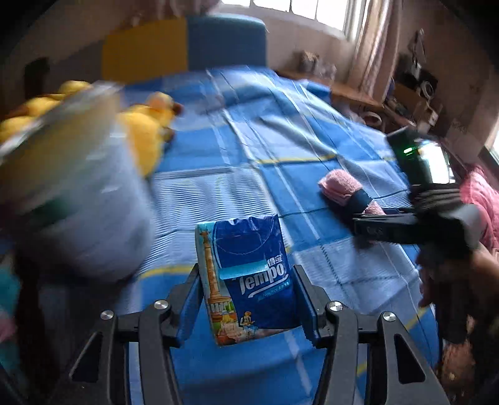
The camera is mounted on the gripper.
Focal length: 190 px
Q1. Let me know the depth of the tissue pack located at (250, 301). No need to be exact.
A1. 0.09 meters

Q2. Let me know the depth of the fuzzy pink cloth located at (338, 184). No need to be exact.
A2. 0.25 meters

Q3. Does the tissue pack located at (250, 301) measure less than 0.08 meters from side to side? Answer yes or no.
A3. yes

